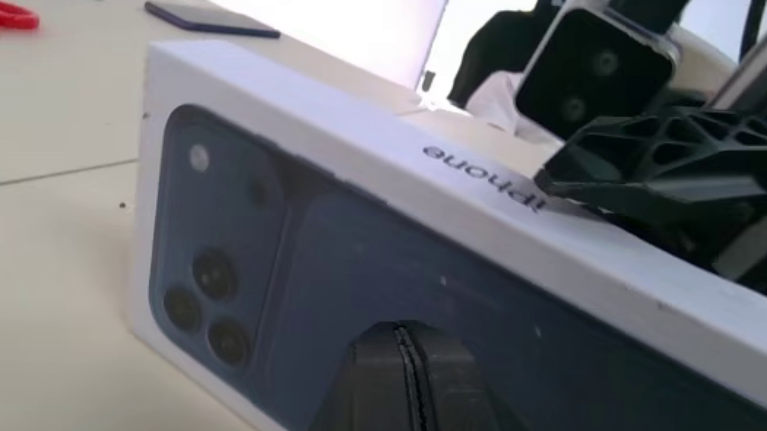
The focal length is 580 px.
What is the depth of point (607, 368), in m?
0.11
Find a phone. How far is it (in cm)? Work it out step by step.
Pixel: (200, 19)
Edges: (146, 11), (278, 31)
Size in the image = √((278 - 146)² + (31 - 11)²) = 134 px
True size ≈ 16.4 cm
Depth = focal length × true size / size in the image = 580 × 16.4 / 134 = 71.0 cm
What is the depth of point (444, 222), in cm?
12.1
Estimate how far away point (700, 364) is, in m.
0.10
